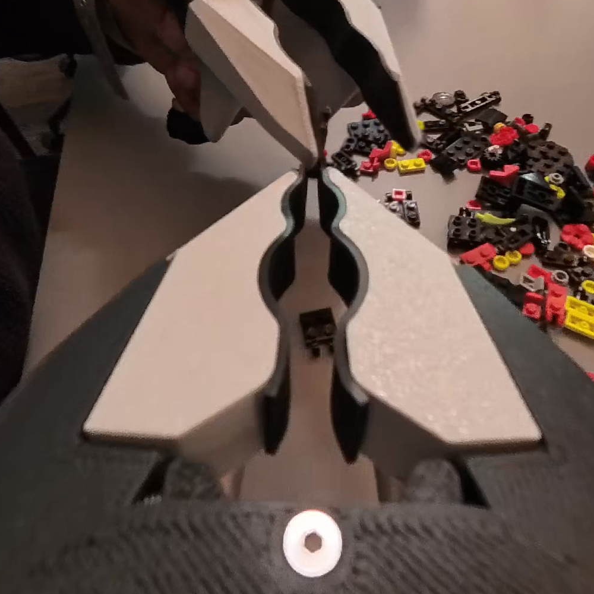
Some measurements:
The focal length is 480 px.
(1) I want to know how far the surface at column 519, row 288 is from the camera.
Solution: 23.2 centimetres
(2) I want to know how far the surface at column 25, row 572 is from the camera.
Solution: 5.4 centimetres
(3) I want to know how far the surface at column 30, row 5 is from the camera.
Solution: 24.7 centimetres
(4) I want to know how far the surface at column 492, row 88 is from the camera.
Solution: 31.9 centimetres
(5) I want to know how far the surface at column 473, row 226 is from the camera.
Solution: 24.9 centimetres
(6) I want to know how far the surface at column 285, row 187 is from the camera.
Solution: 11.6 centimetres
